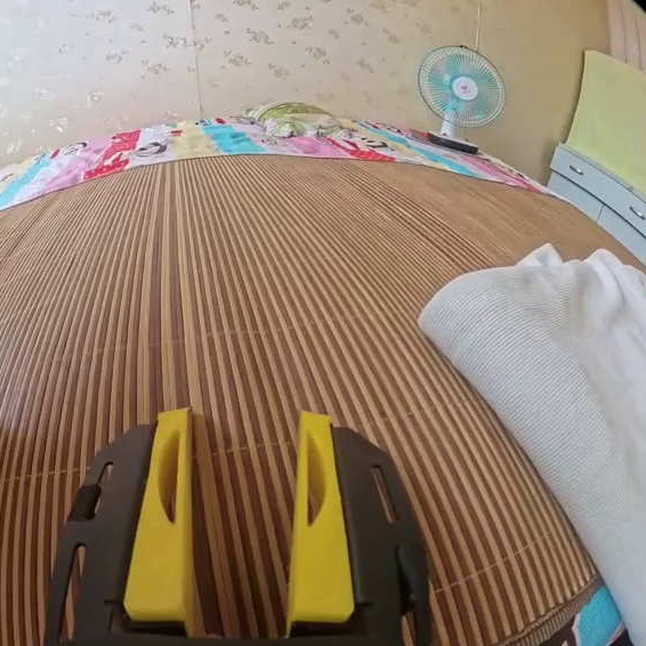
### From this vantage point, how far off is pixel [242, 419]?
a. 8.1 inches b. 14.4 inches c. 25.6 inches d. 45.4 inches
a

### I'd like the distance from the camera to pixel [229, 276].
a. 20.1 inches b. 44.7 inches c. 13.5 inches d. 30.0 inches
c

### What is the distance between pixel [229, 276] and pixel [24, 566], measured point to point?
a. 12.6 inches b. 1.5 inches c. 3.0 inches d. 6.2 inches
a

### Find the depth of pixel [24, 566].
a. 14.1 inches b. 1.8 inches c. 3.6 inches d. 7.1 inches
c

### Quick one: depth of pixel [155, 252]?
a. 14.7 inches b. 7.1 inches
a

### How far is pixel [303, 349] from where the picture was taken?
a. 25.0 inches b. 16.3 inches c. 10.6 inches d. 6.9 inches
c

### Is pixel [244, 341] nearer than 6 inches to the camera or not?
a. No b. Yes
a

